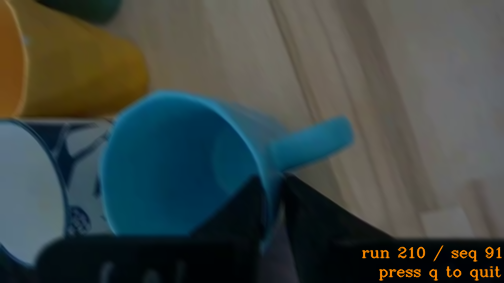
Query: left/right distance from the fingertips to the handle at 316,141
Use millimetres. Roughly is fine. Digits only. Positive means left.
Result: -15
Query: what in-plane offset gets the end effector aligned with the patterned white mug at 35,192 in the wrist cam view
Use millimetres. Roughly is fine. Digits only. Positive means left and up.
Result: [+125, -14]
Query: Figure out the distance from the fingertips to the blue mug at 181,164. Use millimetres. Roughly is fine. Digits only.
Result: 82
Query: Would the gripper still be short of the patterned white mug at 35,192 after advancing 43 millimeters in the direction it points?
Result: Nope.
